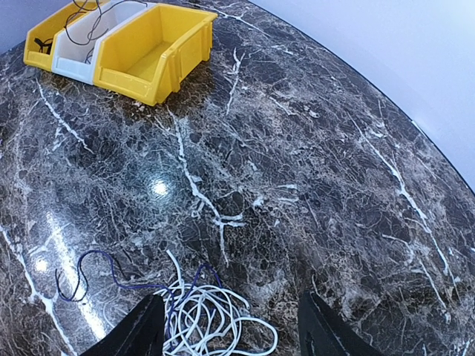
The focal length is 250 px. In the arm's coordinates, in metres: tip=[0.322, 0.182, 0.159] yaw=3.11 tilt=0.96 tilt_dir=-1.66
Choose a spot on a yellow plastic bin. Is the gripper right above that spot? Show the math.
Yellow plastic bin: pixel (145, 58)
Spot straight below the gripper: (219, 308)
Offset right in the picture ≈ -0.135 m
Offset up in the picture ≈ 0.369 m
Picture right, in the arm's axes = (cos(yaw), sin(yaw)) = (cos(3.11), sin(3.11)) = (-1.000, 0.032)
Picture up, in the arm's axes = (-sin(yaw), cos(yaw)) = (-0.032, -1.000)
Move = offset right · picture right + offset up · picture up = -0.135 · (-1.000, 0.032) + 0.369 · (-0.032, -1.000) = (0.123, -0.373) m
Target = tip + move = (0.322, 0.182) + (0.123, -0.373) = (0.445, -0.191) m
Distance to move = √(0.123² + (-0.373)²) = 0.393 m
Lined up (within 0.02 m)? 0.393 ≥ 0.02, so no
